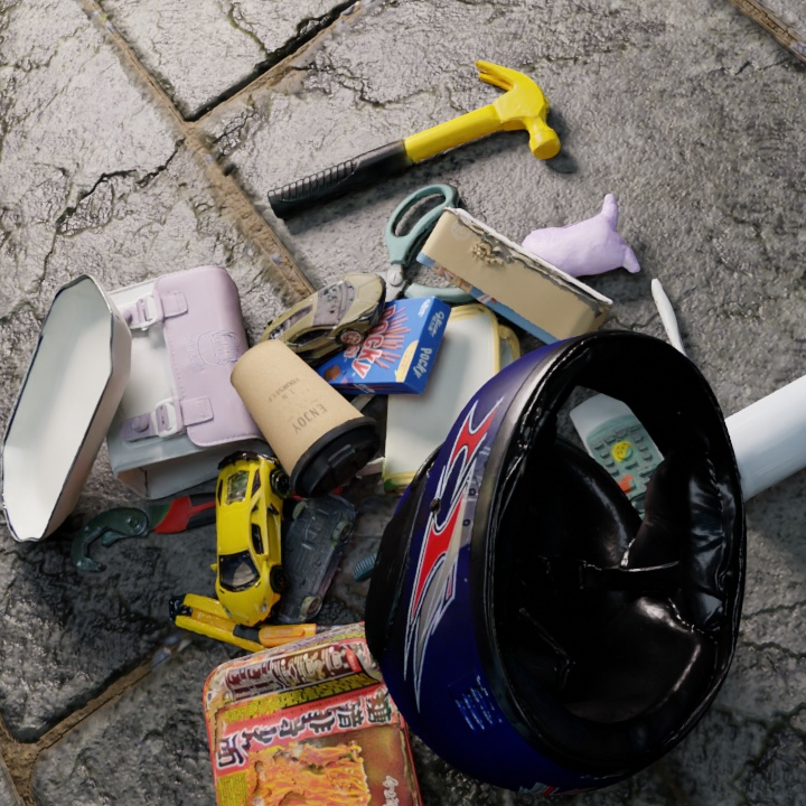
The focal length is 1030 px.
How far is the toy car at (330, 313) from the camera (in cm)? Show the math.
Edges: (264, 340), (373, 273)
Actual span parallel to the image plane: about 11.8 cm
Span in the image = sqrt((373 - 264)^2 + (340 - 273)^2) = 128 px
Distance = focal length * actual span / span in the image = 1030 * 11.8 / 128 = 95.0 cm
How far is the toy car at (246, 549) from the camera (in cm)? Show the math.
Edges: (253, 452), (248, 625)
Actual span parallel to the image plane: about 15.3 cm
Span in the image = sqrt((253 - 248)^2 + (625 - 452)^2) = 173 px
Distance = focal length * actual span / span in the image = 1030 * 15.3 / 173 = 91.1 cm
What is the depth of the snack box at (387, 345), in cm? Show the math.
Edges: (346, 393), (445, 302)
Actual span parallel to the image plane: about 12.3 cm
Span in the image = sqrt((445 - 346)^2 + (393 - 302)^2) = 134 px
Distance = focal length * actual span / span in the image = 1030 * 12.3 / 134 = 94.5 cm
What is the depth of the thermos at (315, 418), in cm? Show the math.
Edges: (267, 340), (348, 483)
Actual span parallel to the image plane: about 14.3 cm
Span in the image = sqrt((348 - 267)^2 + (483 - 340)^2) = 164 px
Distance = focal length * actual span / span in the image = 1030 * 14.3 / 164 = 89.8 cm
